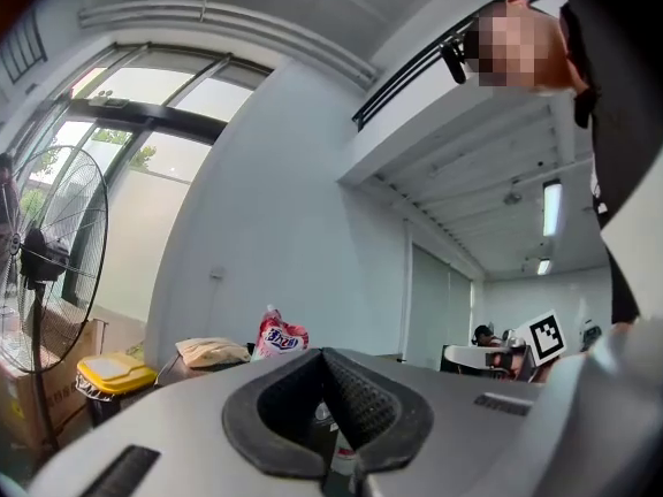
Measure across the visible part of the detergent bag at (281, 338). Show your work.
Actual span ≈ 19.6 cm
Edge pixels: (258, 332), (309, 345)
Apparent span = √((309 − 258)² + (345 − 332)²) = 53 px
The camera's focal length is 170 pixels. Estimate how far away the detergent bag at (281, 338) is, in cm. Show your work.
Distance from the camera = focal length × actual span ÷ apparent span = 170 × 19.6 ÷ 53 = 62.9 cm
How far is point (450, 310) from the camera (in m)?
2.935
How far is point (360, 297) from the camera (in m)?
1.600
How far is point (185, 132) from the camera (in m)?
1.214
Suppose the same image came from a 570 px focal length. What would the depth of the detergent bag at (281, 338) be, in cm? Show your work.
Distance from the camera = focal length × actual span ÷ apparent span = 570 × 19.6 ÷ 53 = 210.8 cm
